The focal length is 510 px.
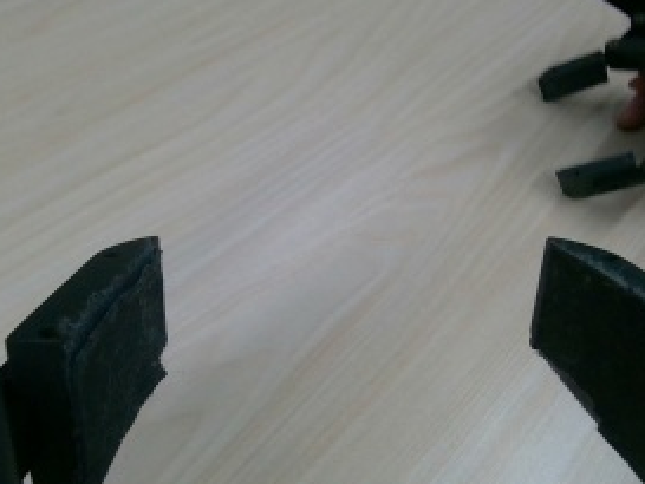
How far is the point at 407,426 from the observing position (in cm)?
23.5

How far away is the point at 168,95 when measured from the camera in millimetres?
303

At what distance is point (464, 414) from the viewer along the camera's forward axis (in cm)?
24.1

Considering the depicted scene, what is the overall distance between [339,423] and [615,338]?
0.550 ft

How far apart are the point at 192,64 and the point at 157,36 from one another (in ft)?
0.109

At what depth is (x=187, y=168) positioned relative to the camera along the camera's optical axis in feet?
0.919

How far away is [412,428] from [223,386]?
3.44 inches

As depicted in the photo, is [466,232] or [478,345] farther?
[466,232]

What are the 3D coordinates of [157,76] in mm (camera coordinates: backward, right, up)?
(-309, -101, 101)

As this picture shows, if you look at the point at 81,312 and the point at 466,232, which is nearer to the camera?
the point at 81,312

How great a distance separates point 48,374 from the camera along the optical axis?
0.064 m

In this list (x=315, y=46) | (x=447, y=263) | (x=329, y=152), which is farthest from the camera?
(x=315, y=46)

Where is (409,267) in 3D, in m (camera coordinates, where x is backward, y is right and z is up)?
(-0.275, 0.046, -0.014)

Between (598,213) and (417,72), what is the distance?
0.148 m

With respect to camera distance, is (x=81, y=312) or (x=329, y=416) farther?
(x=329, y=416)

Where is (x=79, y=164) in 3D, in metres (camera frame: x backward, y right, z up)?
(-0.270, -0.131, 0.042)

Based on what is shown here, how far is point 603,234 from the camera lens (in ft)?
1.012

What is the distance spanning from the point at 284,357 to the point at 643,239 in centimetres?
22.9

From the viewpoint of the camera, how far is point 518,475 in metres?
0.232

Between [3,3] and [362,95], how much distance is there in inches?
9.32

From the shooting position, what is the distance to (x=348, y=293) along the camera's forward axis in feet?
0.857

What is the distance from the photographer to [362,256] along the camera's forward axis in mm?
274

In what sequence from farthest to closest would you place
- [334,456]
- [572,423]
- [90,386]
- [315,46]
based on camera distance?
1. [315,46]
2. [572,423]
3. [334,456]
4. [90,386]
